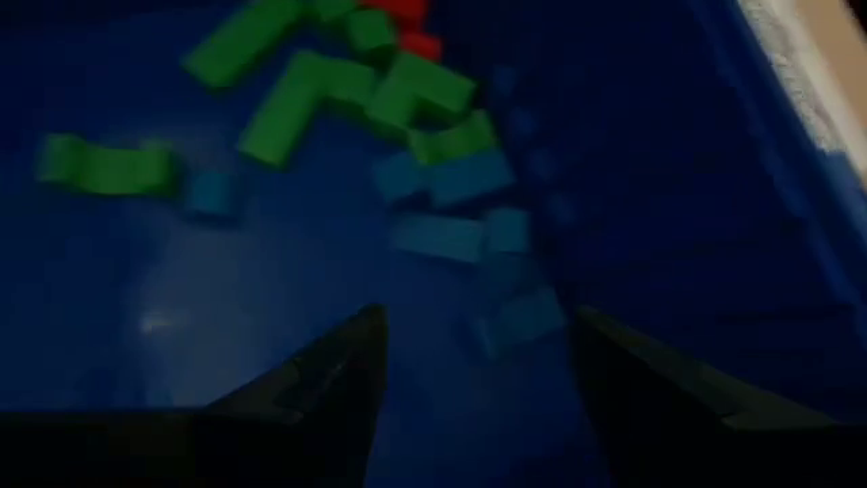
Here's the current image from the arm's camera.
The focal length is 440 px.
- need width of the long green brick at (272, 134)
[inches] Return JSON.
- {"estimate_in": 1.3}
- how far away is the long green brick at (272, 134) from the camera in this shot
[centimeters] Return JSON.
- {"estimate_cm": 28.7}
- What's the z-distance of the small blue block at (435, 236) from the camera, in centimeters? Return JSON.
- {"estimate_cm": 29.2}
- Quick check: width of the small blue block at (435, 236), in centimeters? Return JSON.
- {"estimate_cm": 2.6}
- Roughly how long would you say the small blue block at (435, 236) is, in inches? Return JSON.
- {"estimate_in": 2.4}
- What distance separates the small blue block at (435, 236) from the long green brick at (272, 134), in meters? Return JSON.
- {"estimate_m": 0.125}
